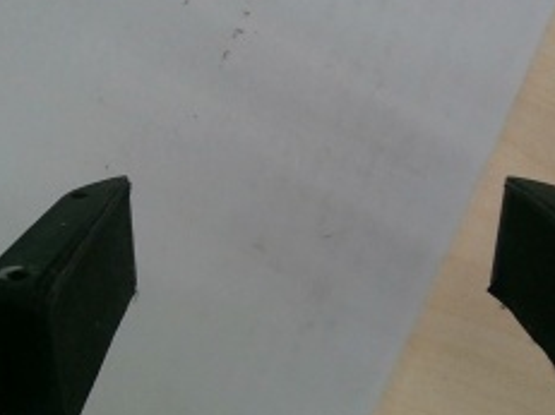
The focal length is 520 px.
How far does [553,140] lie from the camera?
231mm

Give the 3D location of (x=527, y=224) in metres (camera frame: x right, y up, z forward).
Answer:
(0.044, -0.003, 0.093)

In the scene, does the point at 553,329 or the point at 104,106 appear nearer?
the point at 553,329

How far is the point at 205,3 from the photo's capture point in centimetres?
22.4

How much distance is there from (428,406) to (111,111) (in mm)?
183

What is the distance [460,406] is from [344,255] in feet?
0.265

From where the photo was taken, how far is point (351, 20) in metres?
0.220

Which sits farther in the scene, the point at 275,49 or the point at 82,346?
the point at 275,49

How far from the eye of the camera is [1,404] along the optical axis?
0.071m

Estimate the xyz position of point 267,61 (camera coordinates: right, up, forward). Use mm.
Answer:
(-4, 63, 220)

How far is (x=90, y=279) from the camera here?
79 millimetres

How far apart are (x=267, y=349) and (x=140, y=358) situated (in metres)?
0.051

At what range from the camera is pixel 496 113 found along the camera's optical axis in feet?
0.705

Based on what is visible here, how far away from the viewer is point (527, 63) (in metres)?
0.216

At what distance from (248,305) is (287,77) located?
9.6cm

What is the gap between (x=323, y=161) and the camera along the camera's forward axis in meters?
0.215

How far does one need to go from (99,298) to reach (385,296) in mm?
146

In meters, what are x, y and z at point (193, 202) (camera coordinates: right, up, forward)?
(-0.035, 0.002, 0.216)

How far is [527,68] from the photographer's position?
216 mm

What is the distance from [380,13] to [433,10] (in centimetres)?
2.2

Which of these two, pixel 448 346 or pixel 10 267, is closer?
pixel 10 267
